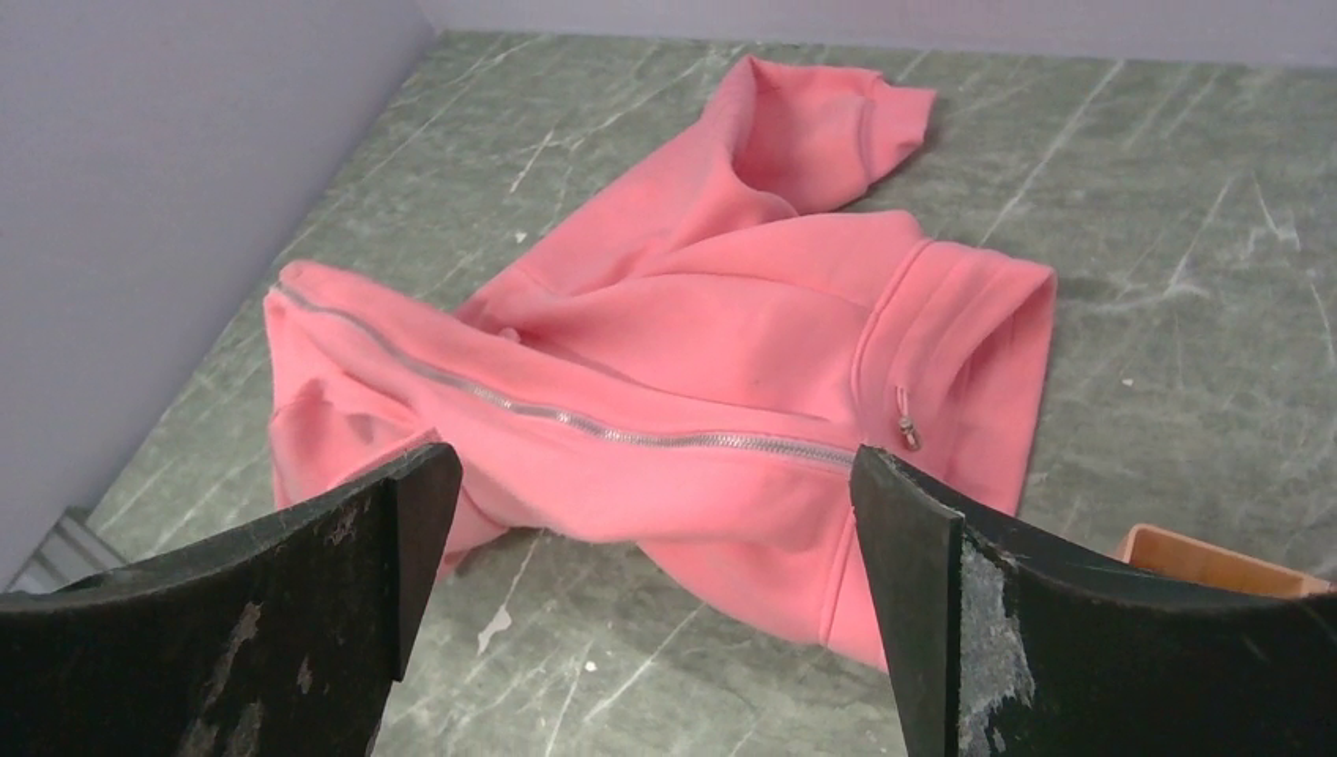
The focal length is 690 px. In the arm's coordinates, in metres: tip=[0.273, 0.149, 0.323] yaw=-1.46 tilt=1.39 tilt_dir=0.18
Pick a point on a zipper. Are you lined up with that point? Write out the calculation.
Zipper: at (716, 440)
Going straight down, the gripper lands at: (838, 632)
Error right in the image ≈ -0.045 m
Error up in the image ≈ 0.091 m
Image right, in the arm's axes = (cos(yaw), sin(yaw)) = (cos(-1.46), sin(-1.46)) = (0.111, -0.994)
Image up, in the arm's axes = (-sin(yaw), cos(yaw)) = (0.994, 0.111)
Move = error right × image right + error up × image up = -0.045 × (0.111, -0.994) + 0.091 × (0.994, 0.111) = (0.085, 0.055) m
New position = tip + move = (0.273, 0.149) + (0.085, 0.055) = (0.358, 0.204) m
Length of the move = √(0.085² + 0.055²) = 0.101 m
Lined up (within 0.02 m)? 0.101 ≥ 0.02, so no
